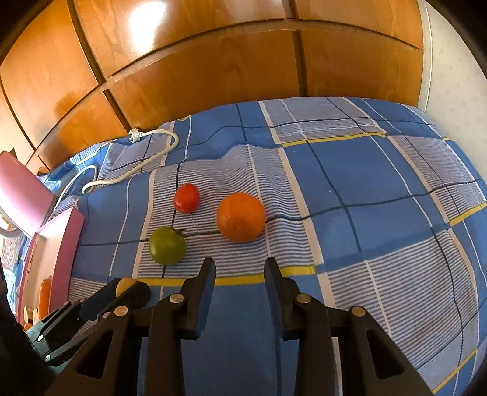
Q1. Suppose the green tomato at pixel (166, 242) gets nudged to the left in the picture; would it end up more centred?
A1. no

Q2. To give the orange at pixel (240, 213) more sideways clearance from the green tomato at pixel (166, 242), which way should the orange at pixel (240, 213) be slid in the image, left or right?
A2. right

